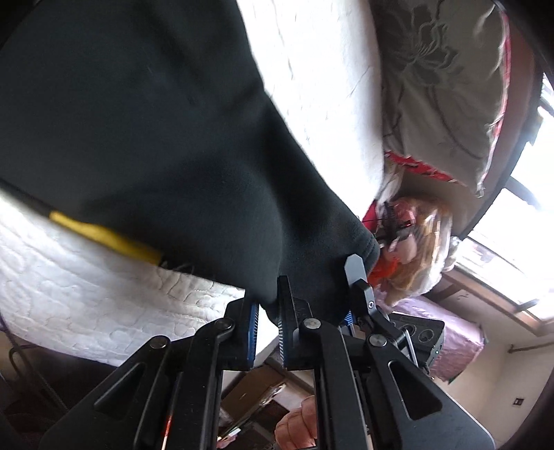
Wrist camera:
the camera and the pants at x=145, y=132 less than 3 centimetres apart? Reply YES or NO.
NO
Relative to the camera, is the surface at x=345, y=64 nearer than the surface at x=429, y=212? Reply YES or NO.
YES
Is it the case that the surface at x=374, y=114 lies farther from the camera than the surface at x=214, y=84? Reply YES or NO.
YES
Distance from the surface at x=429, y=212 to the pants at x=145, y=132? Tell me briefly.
The real-world distance between the pants at x=145, y=132 and the surface at x=429, y=212 is approximately 105.2 centimetres.
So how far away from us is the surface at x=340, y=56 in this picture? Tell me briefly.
Looking through the camera, the surface at x=340, y=56 is about 16.4 centimetres away.
